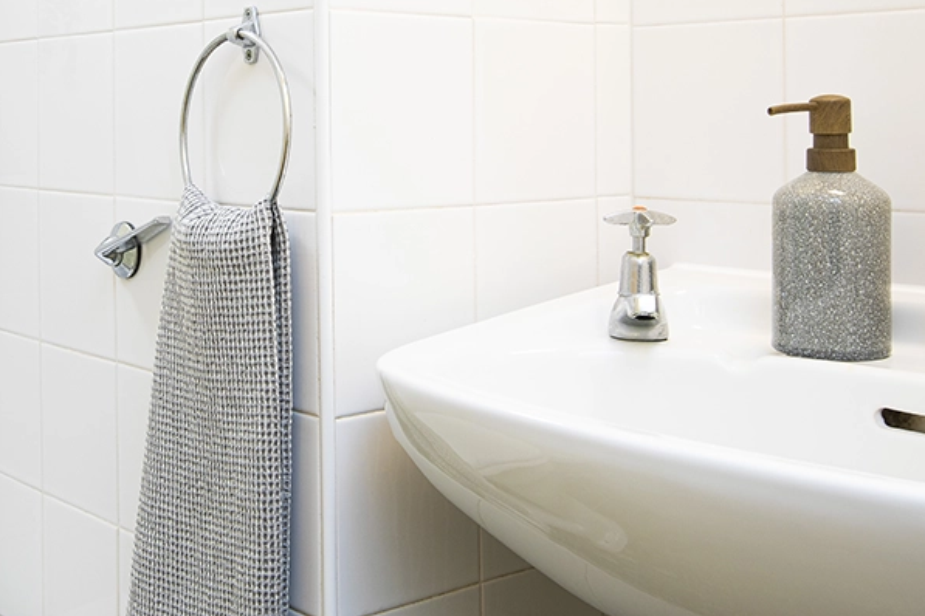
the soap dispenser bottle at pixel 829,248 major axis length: 18.3 cm.
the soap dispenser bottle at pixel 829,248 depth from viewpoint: 106.4 cm.
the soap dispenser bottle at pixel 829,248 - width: 8.2 cm.
